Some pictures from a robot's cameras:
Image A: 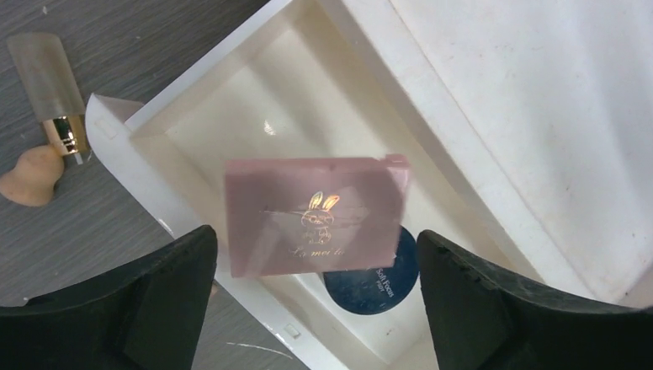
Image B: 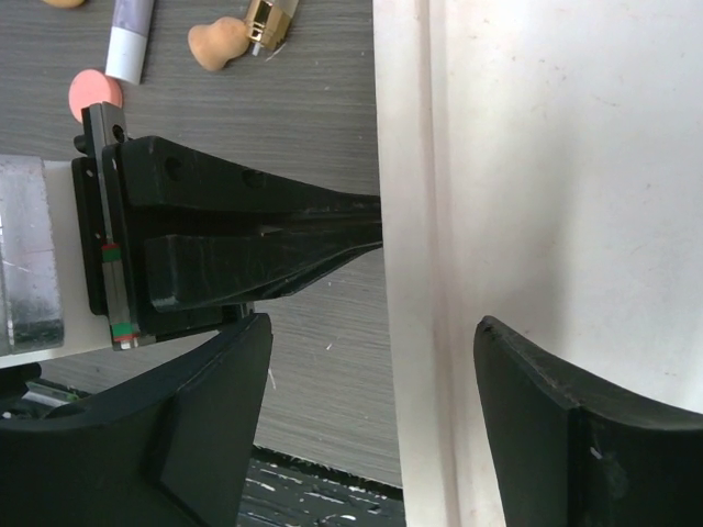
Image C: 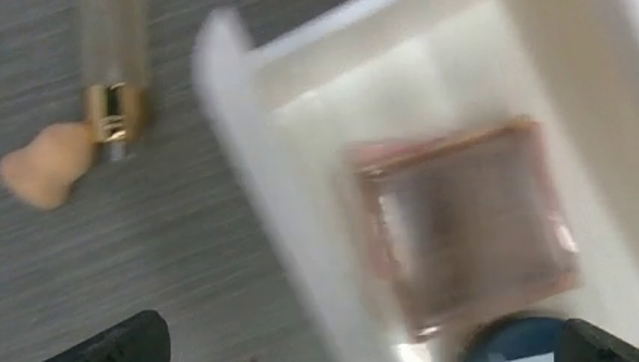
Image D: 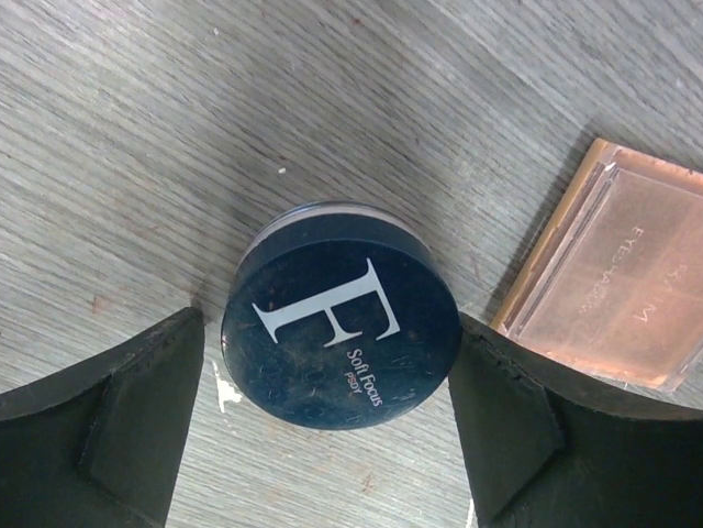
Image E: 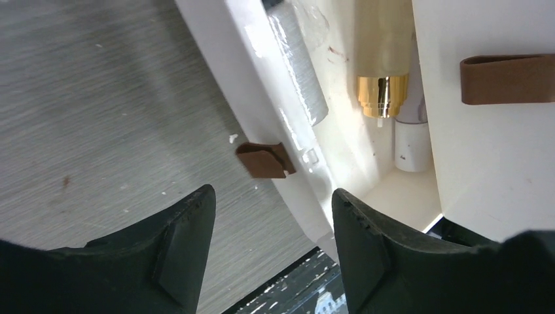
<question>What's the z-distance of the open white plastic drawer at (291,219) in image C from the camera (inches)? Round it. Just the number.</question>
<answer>8</answer>
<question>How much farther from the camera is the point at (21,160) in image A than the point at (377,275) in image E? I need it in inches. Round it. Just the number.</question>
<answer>9</answer>
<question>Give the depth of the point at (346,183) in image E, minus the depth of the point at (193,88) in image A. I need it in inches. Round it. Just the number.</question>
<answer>4</answer>
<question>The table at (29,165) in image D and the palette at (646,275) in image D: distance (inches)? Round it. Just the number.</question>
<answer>7</answer>
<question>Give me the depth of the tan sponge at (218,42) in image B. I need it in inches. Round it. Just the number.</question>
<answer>17</answer>
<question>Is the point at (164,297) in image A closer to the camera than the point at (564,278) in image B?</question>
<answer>Yep</answer>
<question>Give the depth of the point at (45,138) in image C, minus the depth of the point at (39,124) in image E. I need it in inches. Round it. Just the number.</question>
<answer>7</answer>
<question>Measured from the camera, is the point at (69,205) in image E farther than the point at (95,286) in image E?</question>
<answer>Yep</answer>
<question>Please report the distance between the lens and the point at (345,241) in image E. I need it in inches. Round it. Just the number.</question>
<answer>5</answer>
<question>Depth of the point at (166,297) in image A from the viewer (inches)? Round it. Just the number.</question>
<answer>4</answer>
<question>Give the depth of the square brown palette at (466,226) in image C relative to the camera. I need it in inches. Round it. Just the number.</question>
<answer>9</answer>
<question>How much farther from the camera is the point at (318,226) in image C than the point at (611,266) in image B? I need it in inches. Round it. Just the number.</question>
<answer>2</answer>
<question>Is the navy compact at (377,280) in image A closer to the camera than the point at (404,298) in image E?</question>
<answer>Nope</answer>
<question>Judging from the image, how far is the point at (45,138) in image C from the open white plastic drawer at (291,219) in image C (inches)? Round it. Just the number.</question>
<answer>10</answer>
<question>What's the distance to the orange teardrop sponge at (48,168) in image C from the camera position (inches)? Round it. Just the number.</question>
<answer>15</answer>
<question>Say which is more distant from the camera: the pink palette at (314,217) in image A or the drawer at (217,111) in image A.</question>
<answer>drawer</answer>
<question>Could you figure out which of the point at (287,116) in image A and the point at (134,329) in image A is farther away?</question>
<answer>point at (287,116) in image A</answer>
